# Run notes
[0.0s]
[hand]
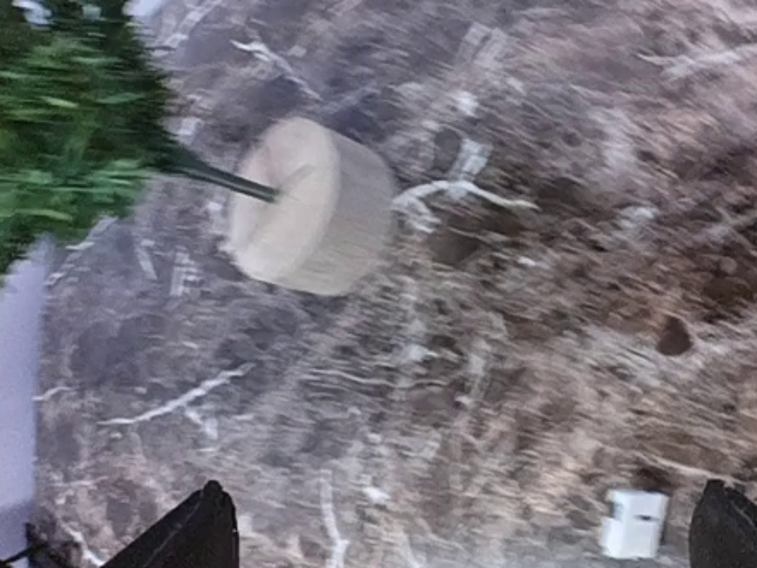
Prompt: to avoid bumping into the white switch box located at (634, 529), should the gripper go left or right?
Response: left

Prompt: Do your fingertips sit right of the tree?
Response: Yes.

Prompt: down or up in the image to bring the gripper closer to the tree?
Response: up

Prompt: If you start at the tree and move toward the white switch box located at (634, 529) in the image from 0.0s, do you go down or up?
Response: down

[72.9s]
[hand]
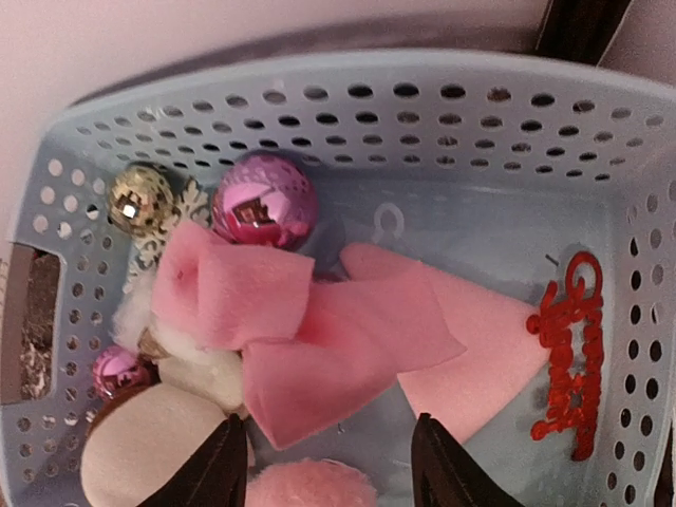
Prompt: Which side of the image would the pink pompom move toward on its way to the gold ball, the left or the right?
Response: left

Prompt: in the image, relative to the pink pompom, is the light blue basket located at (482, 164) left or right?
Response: right

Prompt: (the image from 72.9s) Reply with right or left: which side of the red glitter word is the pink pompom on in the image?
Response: left

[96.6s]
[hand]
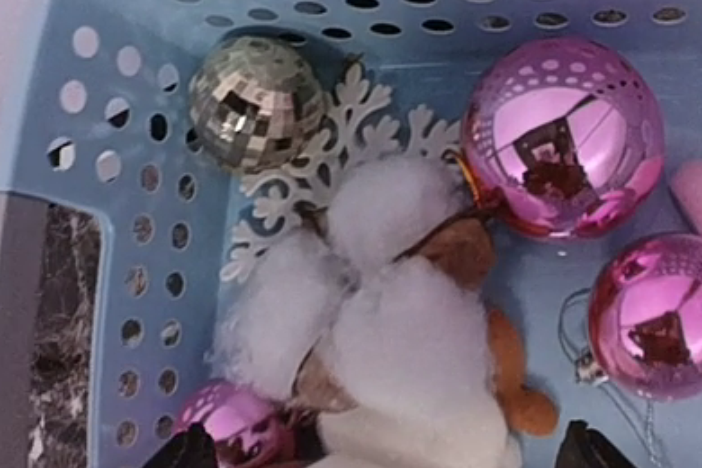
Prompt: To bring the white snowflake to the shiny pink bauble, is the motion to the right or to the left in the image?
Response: right

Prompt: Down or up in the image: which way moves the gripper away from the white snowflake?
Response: down

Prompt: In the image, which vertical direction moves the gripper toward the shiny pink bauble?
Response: up

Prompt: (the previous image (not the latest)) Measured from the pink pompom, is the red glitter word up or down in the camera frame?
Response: up

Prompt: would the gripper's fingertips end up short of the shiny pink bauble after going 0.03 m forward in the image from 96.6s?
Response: Yes.

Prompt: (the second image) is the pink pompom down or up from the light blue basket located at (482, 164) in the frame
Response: down

